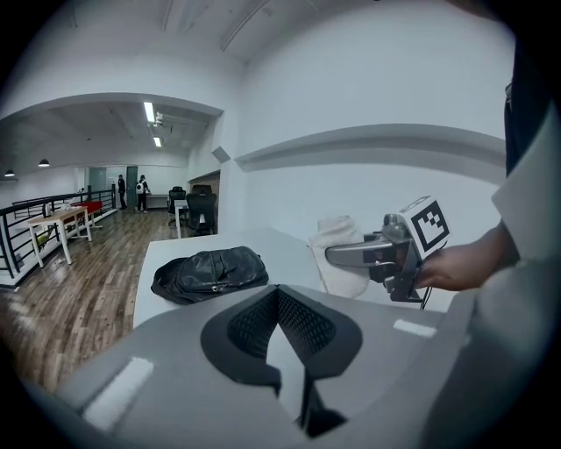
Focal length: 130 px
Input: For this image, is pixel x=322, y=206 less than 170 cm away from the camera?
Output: Yes
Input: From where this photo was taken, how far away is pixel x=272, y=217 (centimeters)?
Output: Roughly 128.2 cm.
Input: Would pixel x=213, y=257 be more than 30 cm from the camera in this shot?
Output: Yes
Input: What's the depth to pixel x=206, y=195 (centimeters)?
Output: About 203.4 cm from the camera.
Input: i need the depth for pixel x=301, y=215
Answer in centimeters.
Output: Around 101.8 cm.
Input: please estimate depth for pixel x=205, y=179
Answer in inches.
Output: Approximately 127.3 in.
